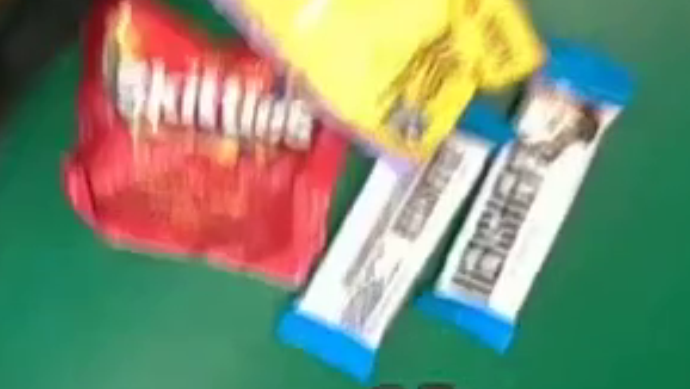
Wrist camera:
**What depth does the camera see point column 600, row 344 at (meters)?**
0.258m

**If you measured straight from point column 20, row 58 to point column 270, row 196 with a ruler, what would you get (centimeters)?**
7.7cm

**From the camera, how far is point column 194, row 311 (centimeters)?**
24.4cm

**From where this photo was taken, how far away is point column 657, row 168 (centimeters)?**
24.8cm

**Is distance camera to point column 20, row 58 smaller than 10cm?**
no

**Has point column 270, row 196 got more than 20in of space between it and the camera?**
no

